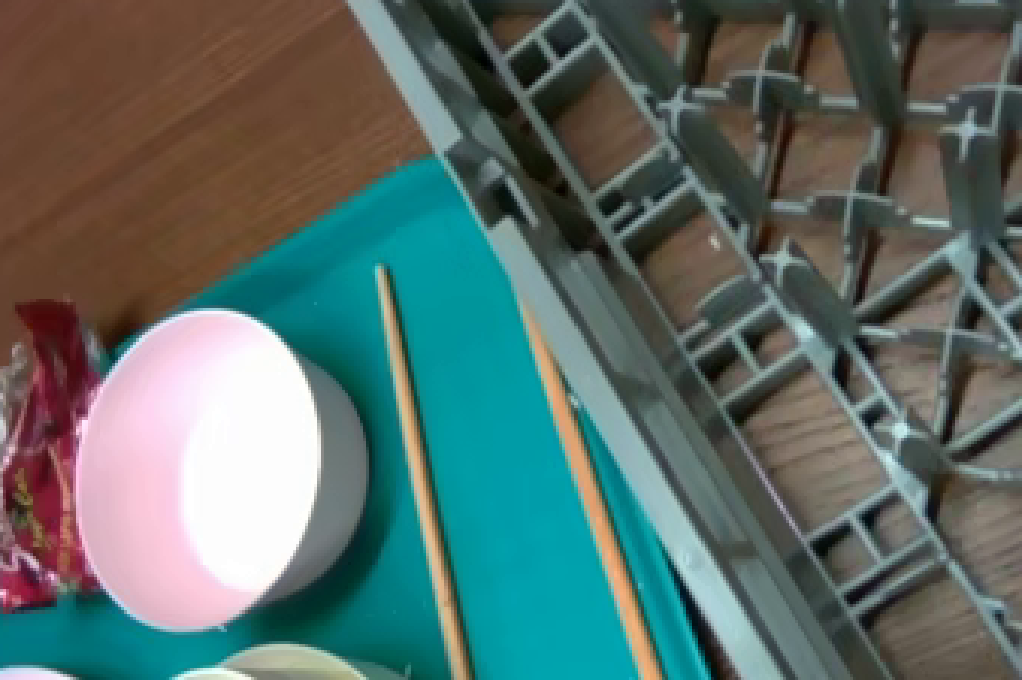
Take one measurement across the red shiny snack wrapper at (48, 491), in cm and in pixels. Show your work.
Physical span ≈ 12.9 cm
Edges: (45, 607), (54, 301)
Span in pixels = √((54 - 45)² + (607 - 301)²) = 306 px
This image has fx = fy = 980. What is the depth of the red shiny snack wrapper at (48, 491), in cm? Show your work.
Distance = focal length · physical span / span in pixels = 980 · 12.9 / 306 = 41.3 cm
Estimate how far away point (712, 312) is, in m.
0.33
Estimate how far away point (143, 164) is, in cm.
46.4
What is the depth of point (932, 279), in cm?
31.1
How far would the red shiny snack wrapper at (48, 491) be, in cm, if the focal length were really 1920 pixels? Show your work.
Distance = focal length · physical span / span in pixels = 1920 · 12.9 / 306 = 80.9 cm
